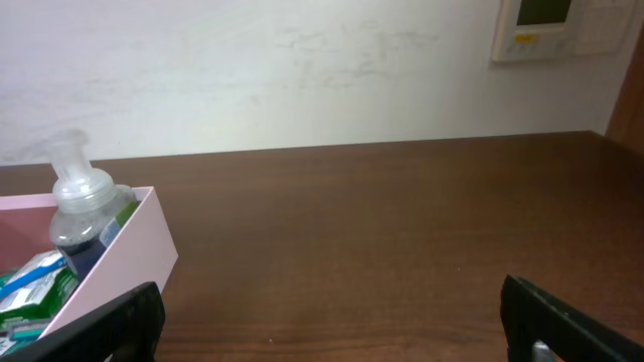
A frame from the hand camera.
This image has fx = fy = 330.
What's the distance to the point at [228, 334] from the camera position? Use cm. About 27.8 cm from the camera.
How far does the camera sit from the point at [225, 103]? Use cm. 58.6 cm from the camera.
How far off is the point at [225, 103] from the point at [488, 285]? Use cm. 49.1 cm
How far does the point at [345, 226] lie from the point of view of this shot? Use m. Roughly 0.402 m from the viewpoint.
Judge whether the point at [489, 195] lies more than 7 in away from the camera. Yep
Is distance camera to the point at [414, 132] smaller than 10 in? Nope
